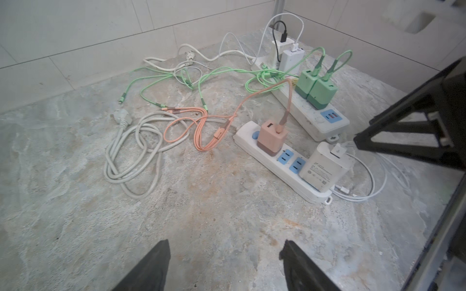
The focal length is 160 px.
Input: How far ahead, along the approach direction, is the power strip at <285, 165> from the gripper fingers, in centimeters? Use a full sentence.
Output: The remaining forward travel before the fingers are even with the power strip at <285, 165> is 18.0 cm.
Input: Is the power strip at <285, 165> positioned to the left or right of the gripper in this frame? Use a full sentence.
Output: For alignment with the power strip at <285, 165>, the direction of travel is right.
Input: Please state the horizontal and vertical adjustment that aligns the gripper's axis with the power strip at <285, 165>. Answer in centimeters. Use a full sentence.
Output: It's 10.3 cm to the right and 5.9 cm down in the gripper's frame.
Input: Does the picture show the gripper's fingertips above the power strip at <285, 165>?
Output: No.
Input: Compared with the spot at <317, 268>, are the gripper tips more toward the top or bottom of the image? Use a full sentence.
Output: The gripper tips are nearer the top of the image than the spot at <317, 268>.
